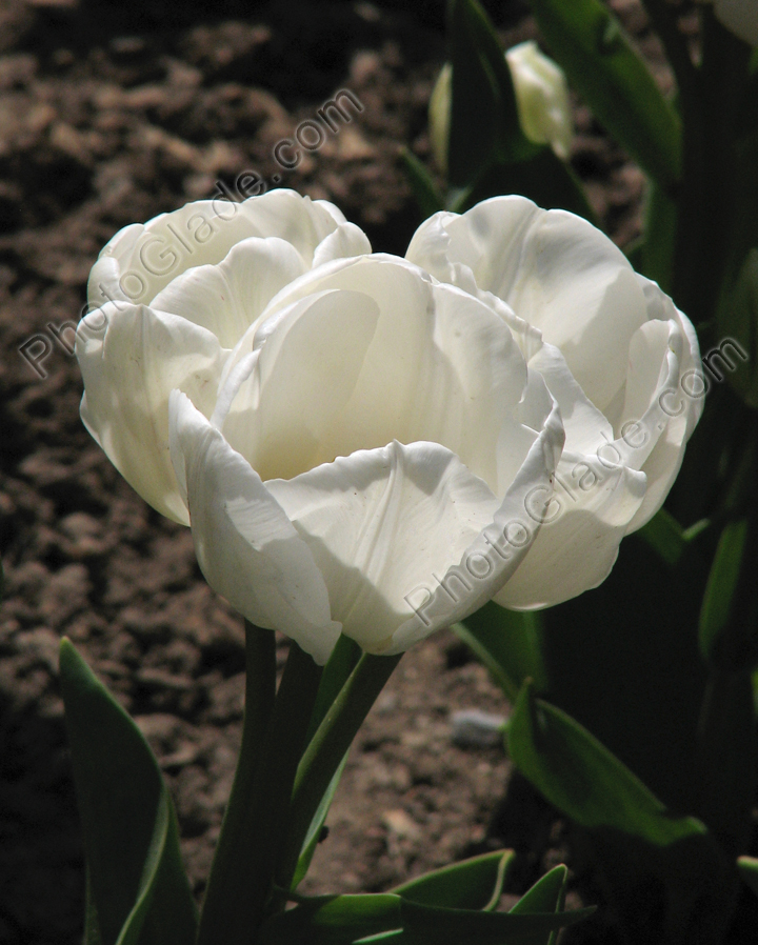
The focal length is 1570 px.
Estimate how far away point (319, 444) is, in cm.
37.9
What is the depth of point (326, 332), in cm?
36.3
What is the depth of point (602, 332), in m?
0.380
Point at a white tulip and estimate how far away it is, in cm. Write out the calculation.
Pixel: (368, 460)
Edges: (261, 624), (473, 296)
Size in pixels = √((473 − 261)² + (624 − 296)²) = 391 px
Physical size ≈ 8.7 cm
Distance = focal length × physical size / size in pixels = 1570 × 8.7 / 391 = 34.9 cm
